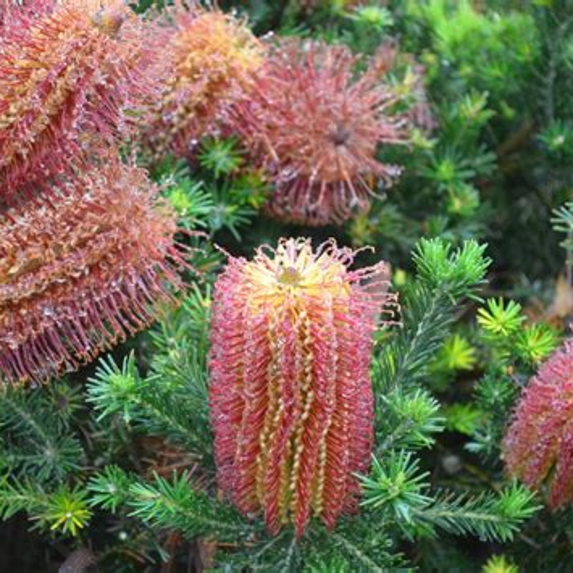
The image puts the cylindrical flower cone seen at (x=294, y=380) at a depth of 673 mm.
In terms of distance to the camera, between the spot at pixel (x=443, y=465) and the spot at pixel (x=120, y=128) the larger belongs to the spot at pixel (x=443, y=465).
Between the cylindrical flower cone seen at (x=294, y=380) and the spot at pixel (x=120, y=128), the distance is 143 mm.
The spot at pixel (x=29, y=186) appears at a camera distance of 739 mm.
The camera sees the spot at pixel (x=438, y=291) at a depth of 730 mm.
